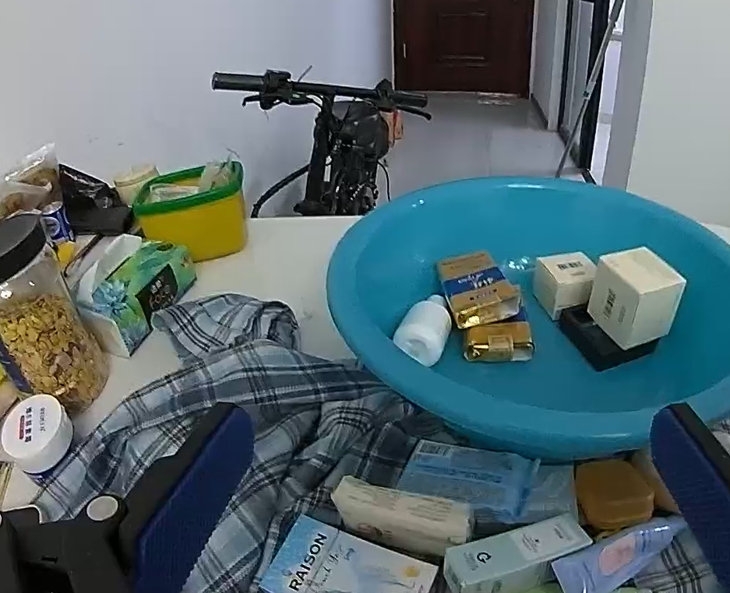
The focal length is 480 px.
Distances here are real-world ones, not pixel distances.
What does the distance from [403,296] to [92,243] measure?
1.370ft

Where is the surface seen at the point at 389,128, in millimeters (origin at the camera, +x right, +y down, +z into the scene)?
(136, -1058, 2887)

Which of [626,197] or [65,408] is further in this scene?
[626,197]

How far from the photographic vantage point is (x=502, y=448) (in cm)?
29.0

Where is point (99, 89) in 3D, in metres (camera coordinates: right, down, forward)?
(-0.507, -0.360, 0.722)

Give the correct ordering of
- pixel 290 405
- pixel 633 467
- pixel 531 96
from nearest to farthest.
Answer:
pixel 633 467 → pixel 290 405 → pixel 531 96

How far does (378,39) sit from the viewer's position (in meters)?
3.12

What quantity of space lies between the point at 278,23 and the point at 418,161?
145.2cm

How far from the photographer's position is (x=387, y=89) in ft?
3.24

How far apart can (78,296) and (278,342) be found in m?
0.22

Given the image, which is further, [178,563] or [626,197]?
[626,197]

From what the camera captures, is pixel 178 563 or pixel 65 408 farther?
pixel 65 408

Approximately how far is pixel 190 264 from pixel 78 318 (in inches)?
6.31

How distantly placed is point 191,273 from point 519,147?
110.80 inches

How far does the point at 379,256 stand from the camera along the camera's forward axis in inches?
16.00

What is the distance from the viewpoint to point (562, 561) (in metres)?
0.21

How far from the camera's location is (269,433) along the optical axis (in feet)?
1.07

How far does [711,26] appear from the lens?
3.568 ft

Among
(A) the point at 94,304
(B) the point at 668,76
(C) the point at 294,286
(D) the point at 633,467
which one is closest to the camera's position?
(D) the point at 633,467

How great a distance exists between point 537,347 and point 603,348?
0.194 feet

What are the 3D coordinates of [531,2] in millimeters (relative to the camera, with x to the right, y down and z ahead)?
(1322, -2501, 3319)

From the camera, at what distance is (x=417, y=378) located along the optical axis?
0.25 meters

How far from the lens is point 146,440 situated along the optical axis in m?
0.31
